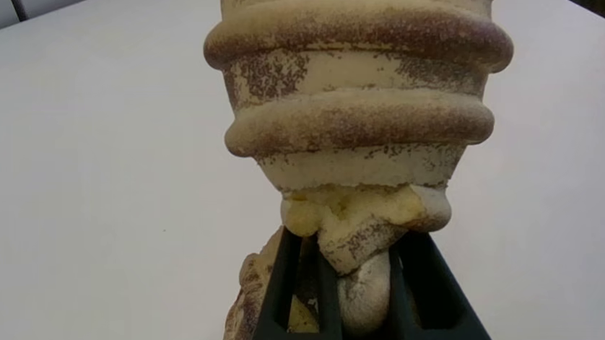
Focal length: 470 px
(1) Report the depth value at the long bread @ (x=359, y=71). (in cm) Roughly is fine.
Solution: 8
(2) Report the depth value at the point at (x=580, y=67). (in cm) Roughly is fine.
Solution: 35
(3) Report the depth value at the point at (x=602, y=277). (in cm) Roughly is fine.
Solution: 23
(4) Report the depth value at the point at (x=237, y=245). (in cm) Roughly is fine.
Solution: 23
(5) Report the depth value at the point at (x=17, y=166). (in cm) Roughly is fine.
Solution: 25
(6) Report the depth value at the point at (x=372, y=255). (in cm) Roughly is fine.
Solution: 9
